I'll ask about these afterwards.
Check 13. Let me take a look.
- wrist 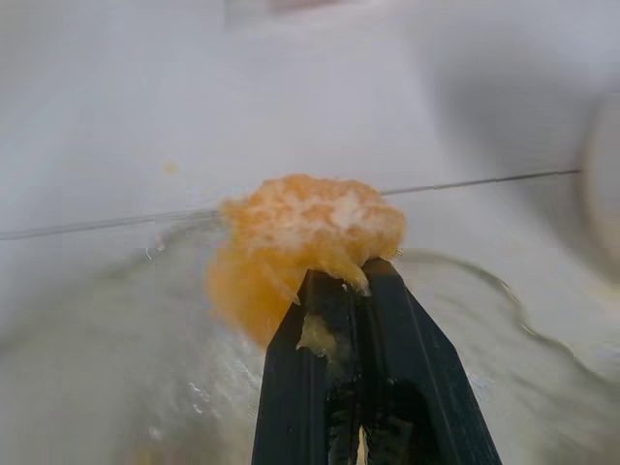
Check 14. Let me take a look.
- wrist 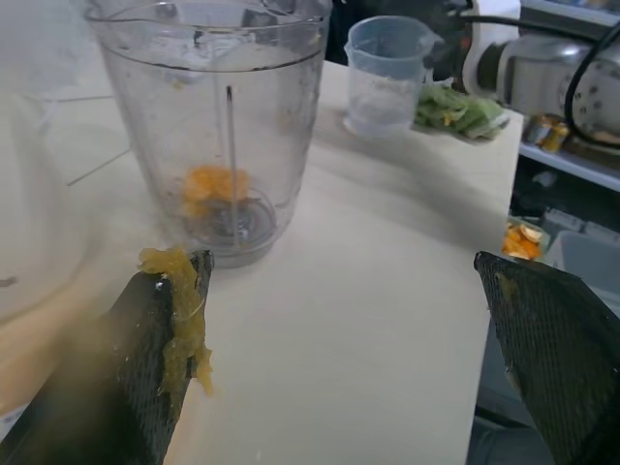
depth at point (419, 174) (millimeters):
414
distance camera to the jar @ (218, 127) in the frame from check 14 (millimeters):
191
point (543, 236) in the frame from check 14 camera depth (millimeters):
1163
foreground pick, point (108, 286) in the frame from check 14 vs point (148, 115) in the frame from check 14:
point (148, 115) in the frame from check 14
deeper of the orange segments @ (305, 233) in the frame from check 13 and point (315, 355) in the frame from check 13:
orange segments @ (305, 233) in the frame from check 13
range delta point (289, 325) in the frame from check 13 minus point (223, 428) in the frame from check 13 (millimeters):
-79
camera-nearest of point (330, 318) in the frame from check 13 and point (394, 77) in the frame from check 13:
point (330, 318) in the frame from check 13
